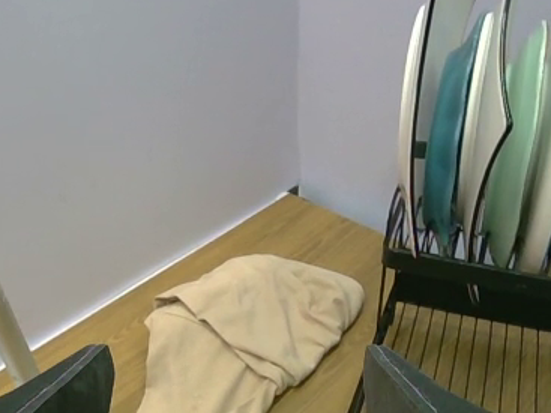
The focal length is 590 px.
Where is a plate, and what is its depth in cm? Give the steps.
Pixel: (524, 75)
Endpoints: (494, 259), (535, 30)
Size in the image = √((535 - 494)² + (259 - 30)²) = 233 px
True size ≈ 16.6 cm
Distance = focal length · true size / size in the image = 590 · 16.6 / 233 = 42.0 cm
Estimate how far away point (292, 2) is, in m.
0.84
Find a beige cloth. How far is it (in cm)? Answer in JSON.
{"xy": [237, 334], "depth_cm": 69.7}
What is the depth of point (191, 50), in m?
0.75
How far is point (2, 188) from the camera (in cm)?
63.9
